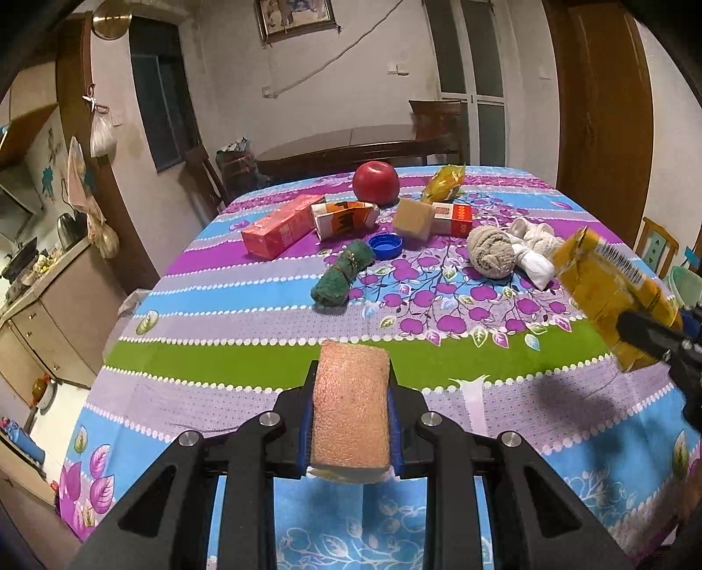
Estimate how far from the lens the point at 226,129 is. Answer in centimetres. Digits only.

181.3

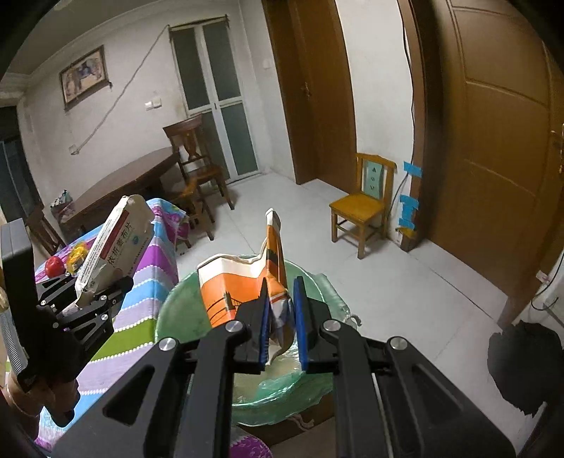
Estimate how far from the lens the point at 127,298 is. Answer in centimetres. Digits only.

29.4

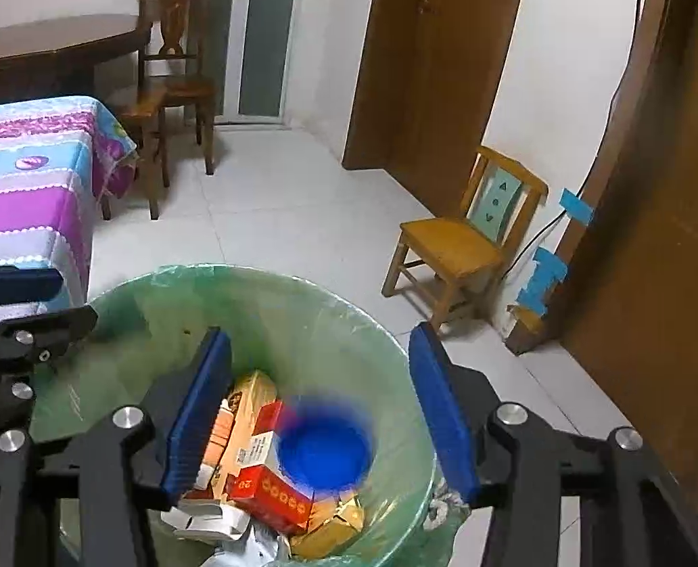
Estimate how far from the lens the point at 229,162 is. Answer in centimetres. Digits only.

192.6

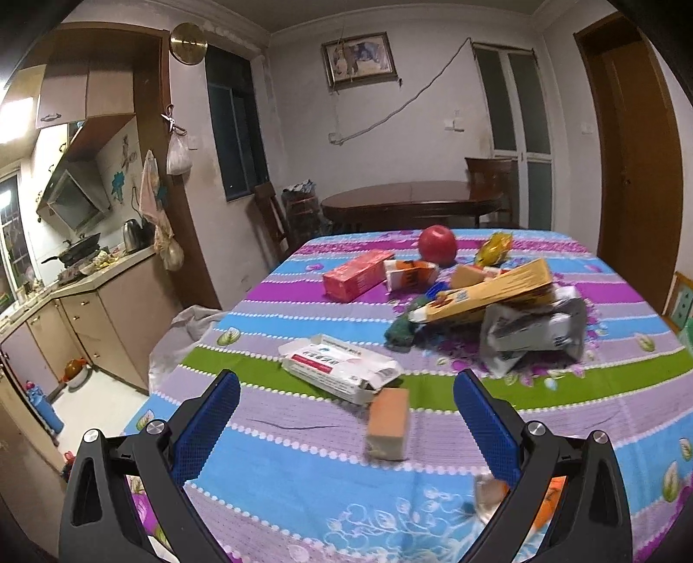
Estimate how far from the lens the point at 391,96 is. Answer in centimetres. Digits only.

175.1

